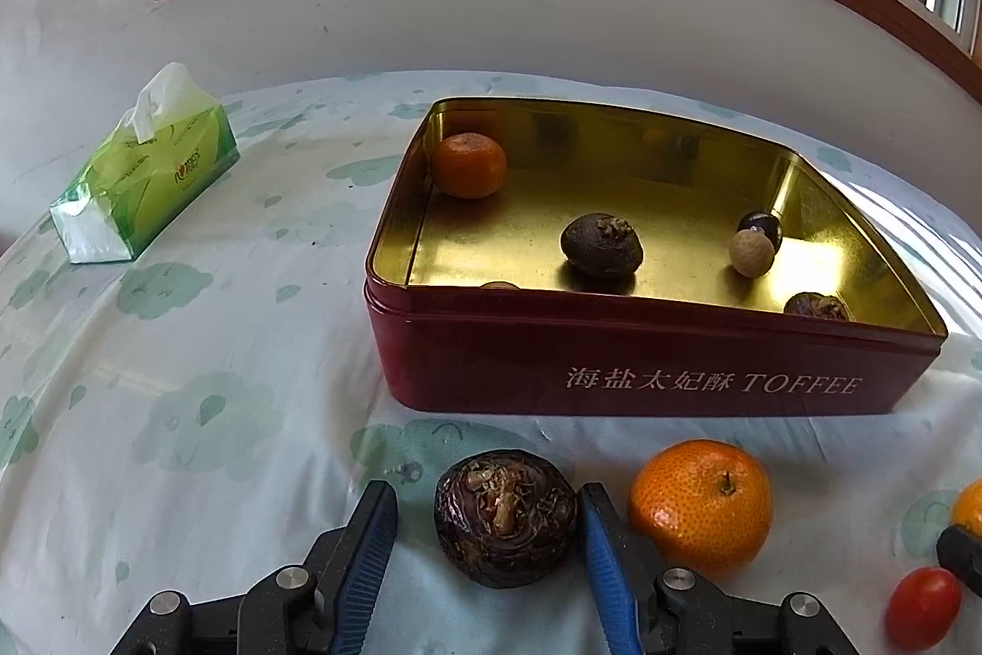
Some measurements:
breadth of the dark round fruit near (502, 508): 3.7 centimeters
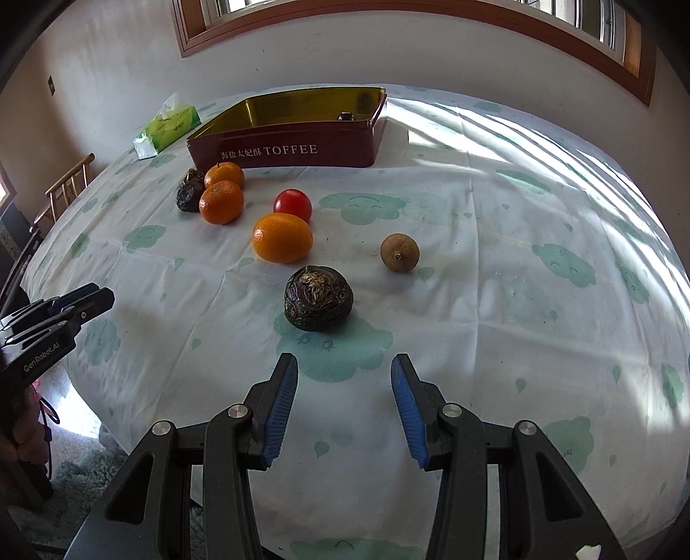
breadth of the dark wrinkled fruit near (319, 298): 3.8 centimeters
